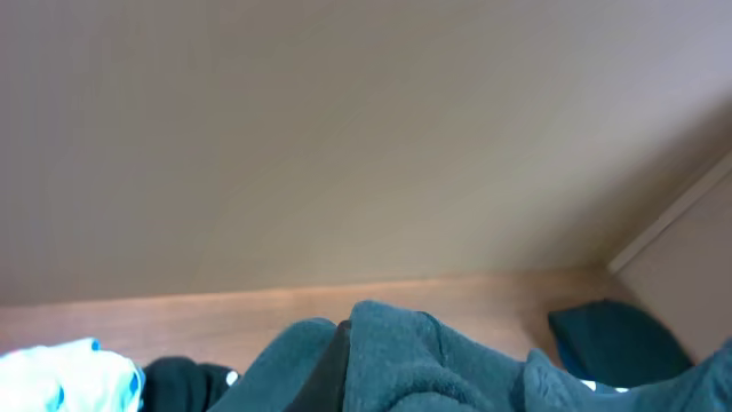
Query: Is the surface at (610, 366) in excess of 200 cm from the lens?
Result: no
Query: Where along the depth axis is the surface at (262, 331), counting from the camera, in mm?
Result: approx. 703 mm
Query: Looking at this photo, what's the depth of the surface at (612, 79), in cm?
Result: approx. 61.8 cm
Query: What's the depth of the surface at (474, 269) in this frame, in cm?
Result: approx. 91.0 cm
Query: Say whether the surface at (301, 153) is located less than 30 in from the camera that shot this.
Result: yes
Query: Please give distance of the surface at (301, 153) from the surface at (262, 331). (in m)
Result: approx. 0.355 m
